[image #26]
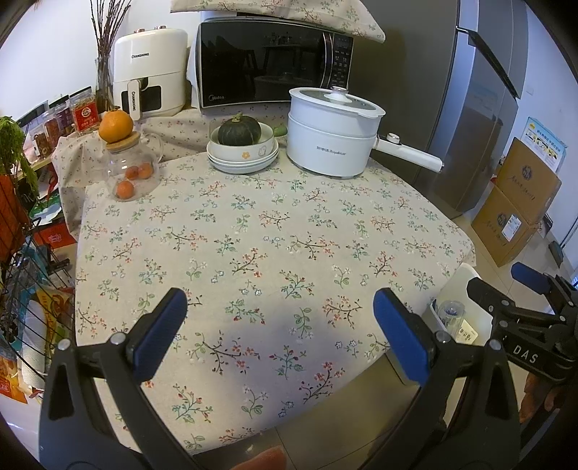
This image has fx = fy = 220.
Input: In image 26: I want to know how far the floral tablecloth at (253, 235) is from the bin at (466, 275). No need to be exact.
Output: Approx. 0.52 m
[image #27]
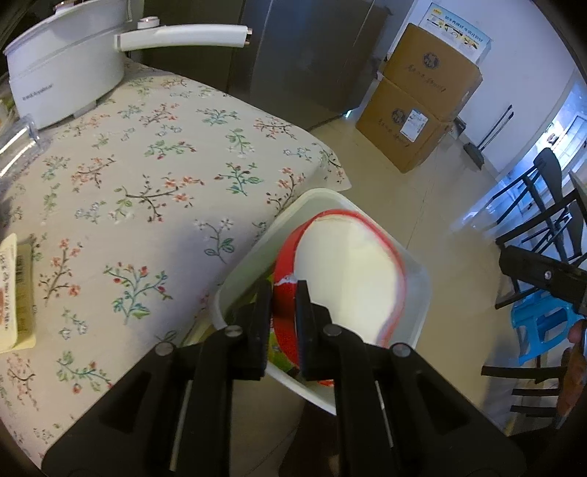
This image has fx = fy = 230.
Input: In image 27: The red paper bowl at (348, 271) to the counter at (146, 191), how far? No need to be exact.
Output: Approx. 0.17 m
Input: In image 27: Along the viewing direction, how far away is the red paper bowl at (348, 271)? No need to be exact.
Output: Approx. 0.15 m
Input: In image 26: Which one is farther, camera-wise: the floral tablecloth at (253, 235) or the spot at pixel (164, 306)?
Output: The floral tablecloth at (253, 235)
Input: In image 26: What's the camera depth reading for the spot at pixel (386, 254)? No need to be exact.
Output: Approx. 0.35 m
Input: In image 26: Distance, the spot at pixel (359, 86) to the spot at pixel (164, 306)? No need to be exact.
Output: Approx. 0.96 m
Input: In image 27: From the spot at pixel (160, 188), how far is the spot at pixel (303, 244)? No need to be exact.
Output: Approx. 0.13 m
